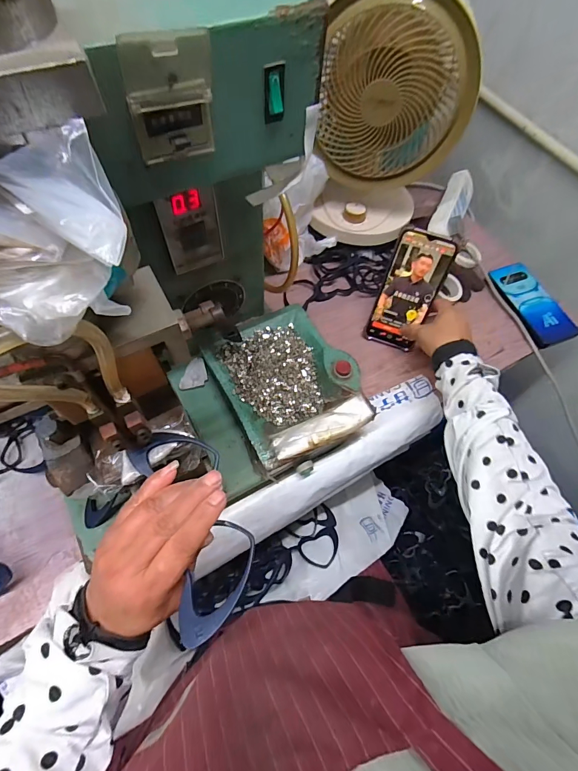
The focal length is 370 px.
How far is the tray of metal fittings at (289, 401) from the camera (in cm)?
46.1
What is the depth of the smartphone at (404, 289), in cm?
52.0
